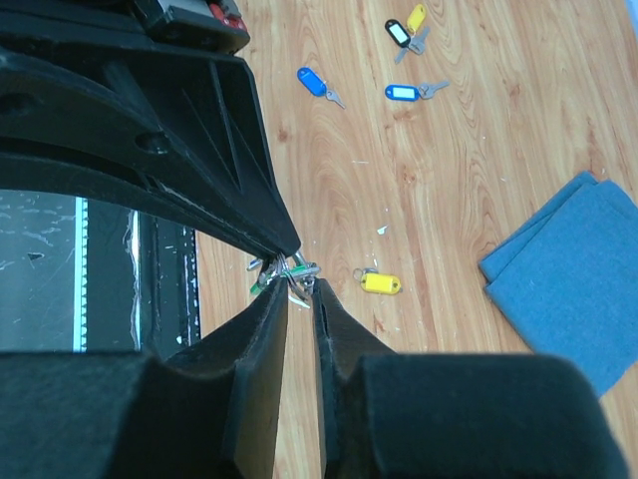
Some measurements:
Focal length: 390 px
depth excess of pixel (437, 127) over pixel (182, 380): 493 millimetres
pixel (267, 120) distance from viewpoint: 502 millimetres
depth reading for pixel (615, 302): 489 millimetres
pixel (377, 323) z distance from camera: 460 millimetres
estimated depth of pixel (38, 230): 430 millimetres
